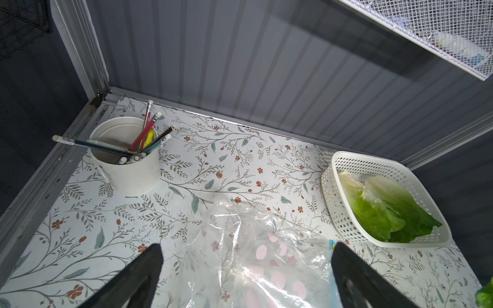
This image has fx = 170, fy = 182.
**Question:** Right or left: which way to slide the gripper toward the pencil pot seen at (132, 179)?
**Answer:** Left.

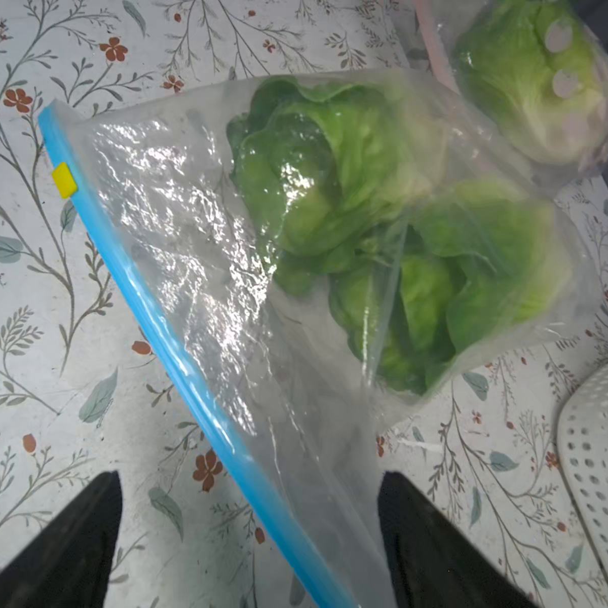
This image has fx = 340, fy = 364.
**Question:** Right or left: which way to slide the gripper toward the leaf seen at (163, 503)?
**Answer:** Left.

